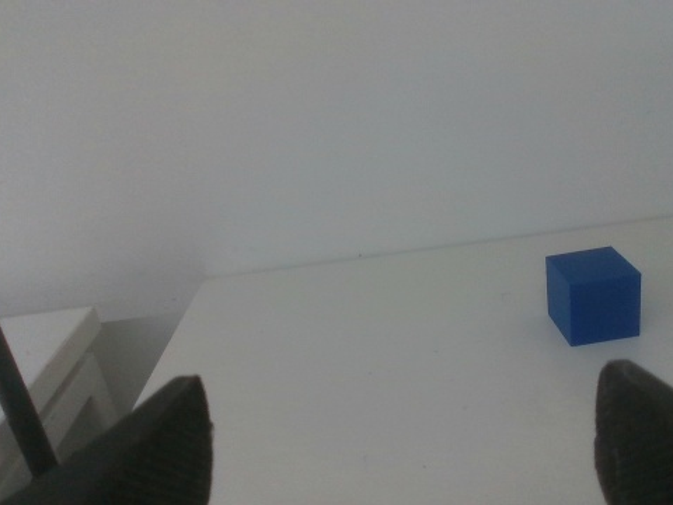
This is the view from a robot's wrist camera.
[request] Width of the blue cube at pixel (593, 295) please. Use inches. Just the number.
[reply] 2.6
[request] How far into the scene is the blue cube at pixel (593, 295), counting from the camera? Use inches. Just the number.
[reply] 16.7
